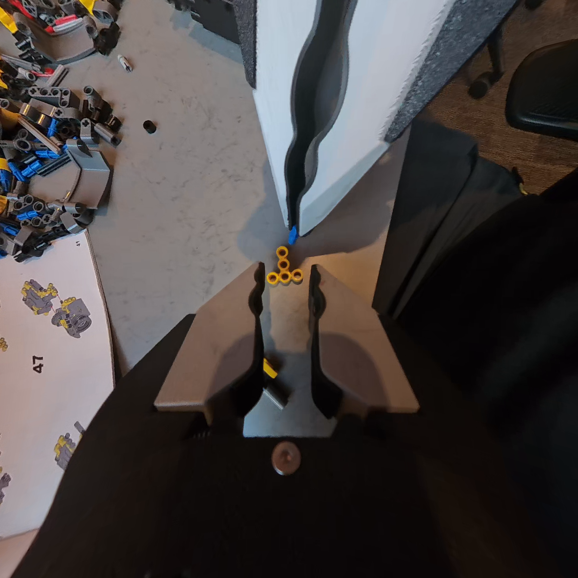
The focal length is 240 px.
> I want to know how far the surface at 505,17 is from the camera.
5.9 cm
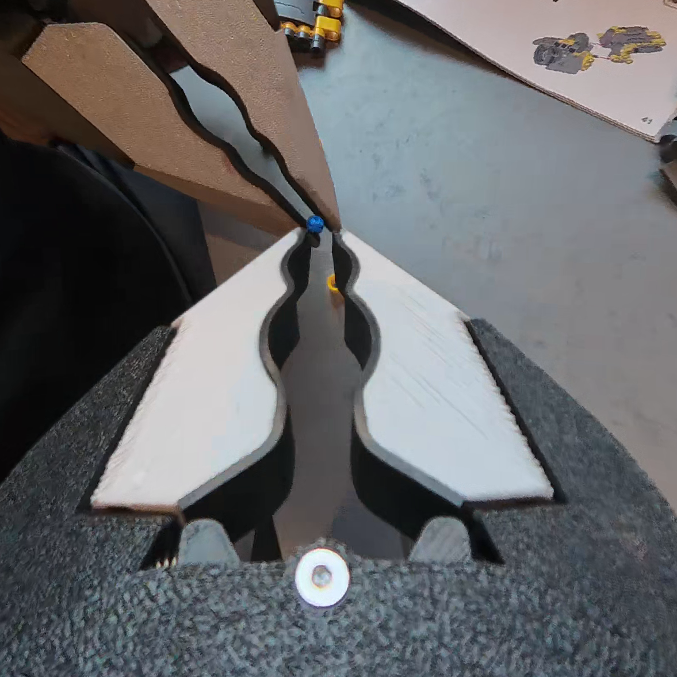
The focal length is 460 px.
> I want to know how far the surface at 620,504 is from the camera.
6.8 cm
